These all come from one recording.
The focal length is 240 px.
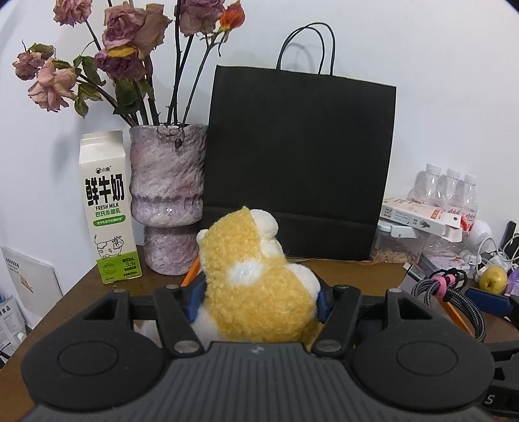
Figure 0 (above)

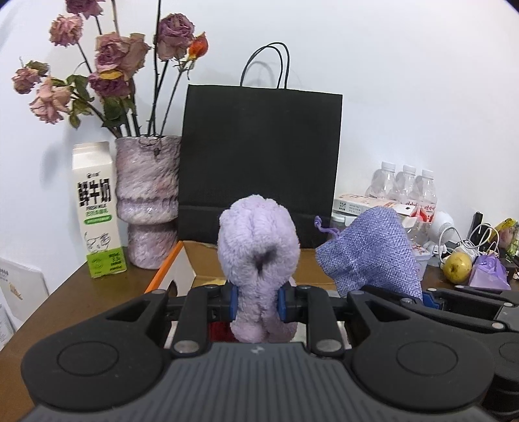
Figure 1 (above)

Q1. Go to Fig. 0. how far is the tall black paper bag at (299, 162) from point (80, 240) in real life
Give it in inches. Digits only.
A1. 22.7

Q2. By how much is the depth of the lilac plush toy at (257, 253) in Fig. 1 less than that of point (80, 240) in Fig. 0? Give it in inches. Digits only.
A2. 15.6

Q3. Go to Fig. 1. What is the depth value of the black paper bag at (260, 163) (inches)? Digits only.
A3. 14.6

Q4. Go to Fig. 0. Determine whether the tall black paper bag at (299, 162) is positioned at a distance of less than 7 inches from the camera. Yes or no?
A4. No

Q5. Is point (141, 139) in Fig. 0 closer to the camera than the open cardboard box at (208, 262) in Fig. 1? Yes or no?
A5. Yes

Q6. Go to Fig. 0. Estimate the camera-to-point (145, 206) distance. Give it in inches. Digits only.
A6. 12.8

